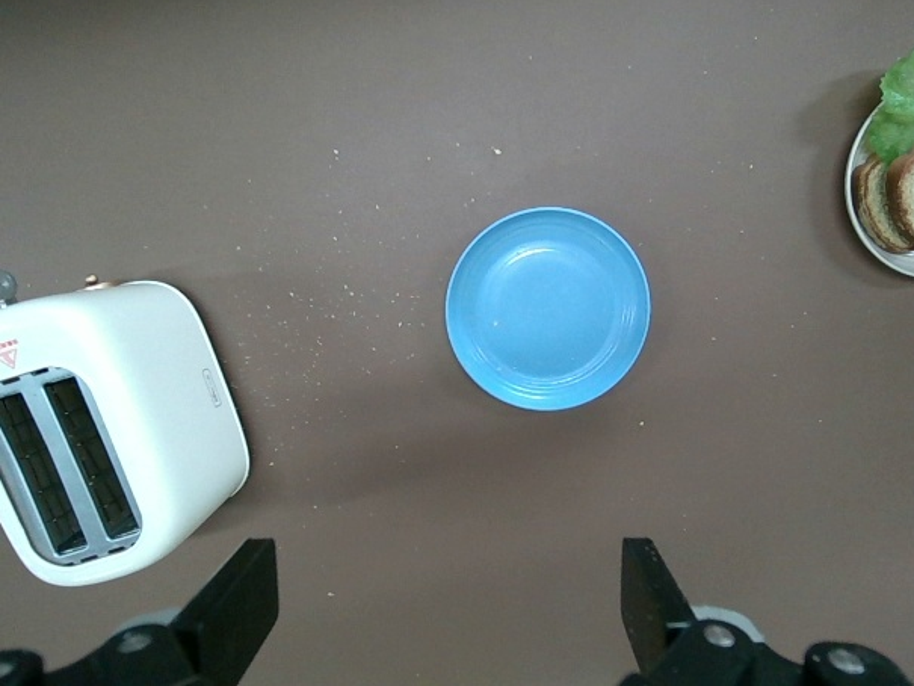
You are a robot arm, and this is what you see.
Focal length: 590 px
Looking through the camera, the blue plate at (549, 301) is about 58 centimetres away.
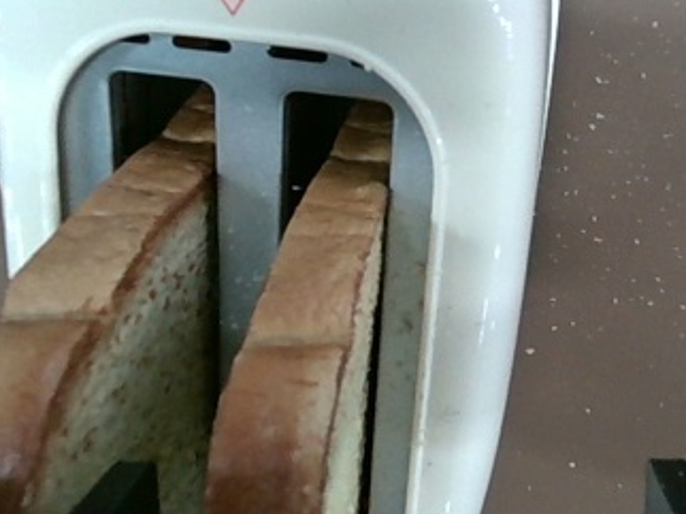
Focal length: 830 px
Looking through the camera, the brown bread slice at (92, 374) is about 15 centimetres away.
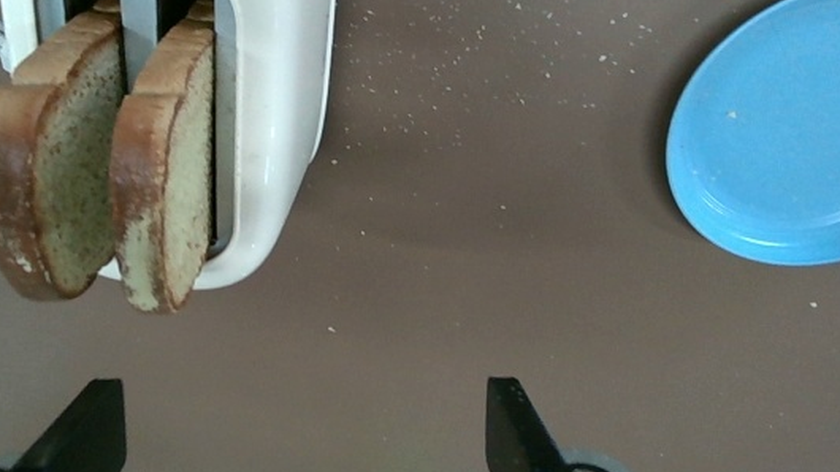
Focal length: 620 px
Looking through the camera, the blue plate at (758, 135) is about 41 centimetres away.
